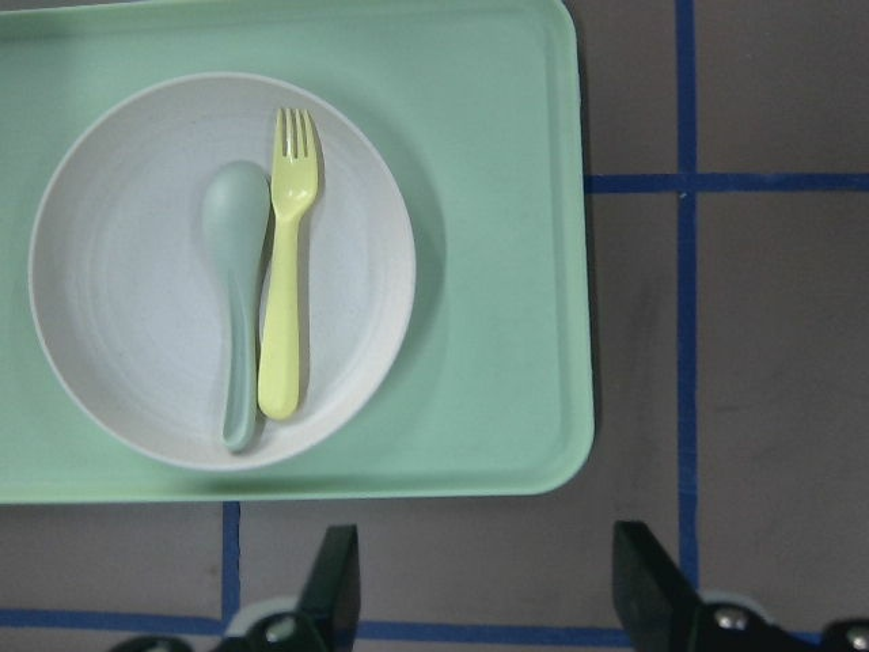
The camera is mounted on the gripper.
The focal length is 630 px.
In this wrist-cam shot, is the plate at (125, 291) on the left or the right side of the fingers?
left

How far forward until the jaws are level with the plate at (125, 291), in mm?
roughly 184 millimeters

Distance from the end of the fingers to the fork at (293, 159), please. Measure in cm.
roughly 24.0 centimeters

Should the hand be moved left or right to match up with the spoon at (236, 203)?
left

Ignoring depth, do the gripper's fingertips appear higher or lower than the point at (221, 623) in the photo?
higher

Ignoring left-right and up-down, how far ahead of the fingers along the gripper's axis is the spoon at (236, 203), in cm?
roughly 18.3 centimeters

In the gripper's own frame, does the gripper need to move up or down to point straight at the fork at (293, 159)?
up

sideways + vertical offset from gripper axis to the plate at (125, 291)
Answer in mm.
left 181 millimeters and up 59 millimeters

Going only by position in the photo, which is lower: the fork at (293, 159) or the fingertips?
the fingertips

